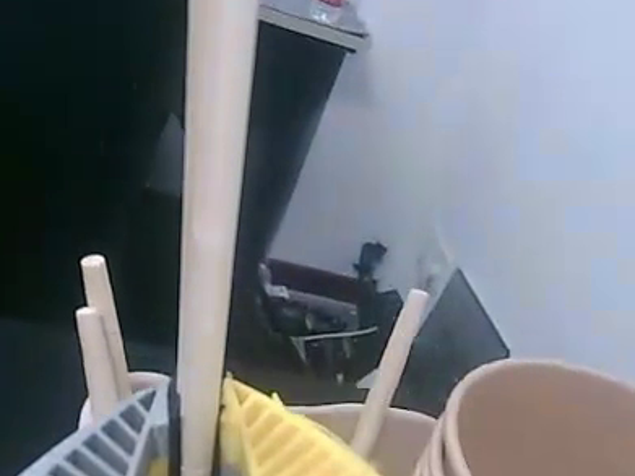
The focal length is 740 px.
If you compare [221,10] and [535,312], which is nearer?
[221,10]

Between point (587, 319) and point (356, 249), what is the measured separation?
70.0 centimetres

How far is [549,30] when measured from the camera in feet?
3.92

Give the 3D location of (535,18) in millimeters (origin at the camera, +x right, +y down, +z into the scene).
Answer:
(346, -350, 1239)

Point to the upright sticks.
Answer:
(103, 335)

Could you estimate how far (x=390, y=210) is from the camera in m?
1.57

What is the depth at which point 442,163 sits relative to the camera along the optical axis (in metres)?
1.43

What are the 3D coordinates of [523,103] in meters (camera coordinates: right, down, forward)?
(0.325, -0.212, 1.216)

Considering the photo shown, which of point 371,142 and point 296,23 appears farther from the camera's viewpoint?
point 371,142

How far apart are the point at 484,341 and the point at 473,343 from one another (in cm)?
3.2

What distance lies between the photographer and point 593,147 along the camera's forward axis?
1037 millimetres

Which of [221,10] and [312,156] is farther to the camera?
[312,156]

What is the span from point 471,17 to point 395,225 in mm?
429

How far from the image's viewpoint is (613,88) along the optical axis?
102.7 centimetres

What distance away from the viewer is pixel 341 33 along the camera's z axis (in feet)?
4.32

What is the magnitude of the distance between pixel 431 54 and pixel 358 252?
435 mm

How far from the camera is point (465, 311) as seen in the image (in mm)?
1239

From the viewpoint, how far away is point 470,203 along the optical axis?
1303mm
